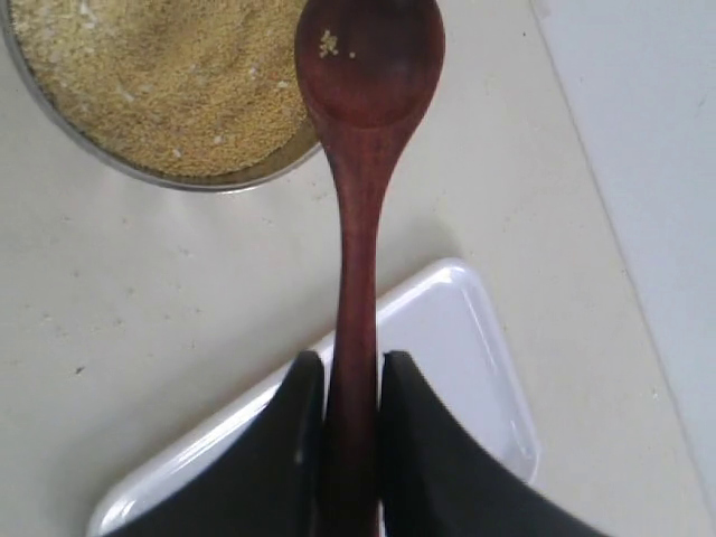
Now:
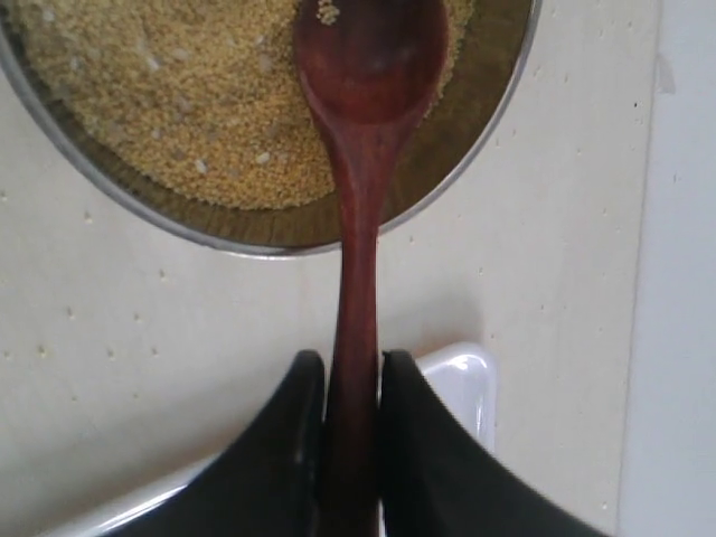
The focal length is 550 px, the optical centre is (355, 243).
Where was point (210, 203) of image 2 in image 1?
[191, 175]
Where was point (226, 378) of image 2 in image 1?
[258, 322]
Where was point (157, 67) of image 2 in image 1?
[132, 99]
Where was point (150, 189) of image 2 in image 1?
[148, 171]
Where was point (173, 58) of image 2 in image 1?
[142, 92]
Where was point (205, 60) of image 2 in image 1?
[161, 88]
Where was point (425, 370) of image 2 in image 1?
[417, 288]
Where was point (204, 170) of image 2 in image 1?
[180, 155]
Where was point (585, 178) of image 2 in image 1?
[503, 105]
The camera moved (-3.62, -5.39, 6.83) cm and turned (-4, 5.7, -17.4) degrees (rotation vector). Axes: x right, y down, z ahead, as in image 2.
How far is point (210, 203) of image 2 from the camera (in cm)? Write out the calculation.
In image 1: (191, 175)
Lens distortion: small
Corrected for the turn = (191, 175) rotated by (4, -5.7, 17.4) degrees = (163, 76)
Parallax in y = 76 - 203 = -127 px
Pixels from centre = 76 - 243 = -167 px
Depth = (focal length × move down - pixels from centre × move ahead) / parallax = (550 × (-5.39) - (-167) × 6.83) / (-127) = (-2964.5 - (-1140.61)) / (-127) = -1823.89 / (-127) = 14.4 cm
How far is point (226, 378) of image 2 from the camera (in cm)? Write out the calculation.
In image 1: (258, 322)
Lens distortion: small
Corrected for the turn = (258, 322) rotated by (4, -5.7, 17.4) degrees = (188, 244)
Parallax in y = 244 - 378 = -134 px
Pixels from centre = 244 - 243 = 1 px
Depth = (focal length × move down - pixels from centre × move ahead) / parallax = (550 × (-5.39) - 1 × 6.83) / (-134) = (-2964.5 - 6.83) / (-134) = -2971.33 / (-134) = 22.2 cm
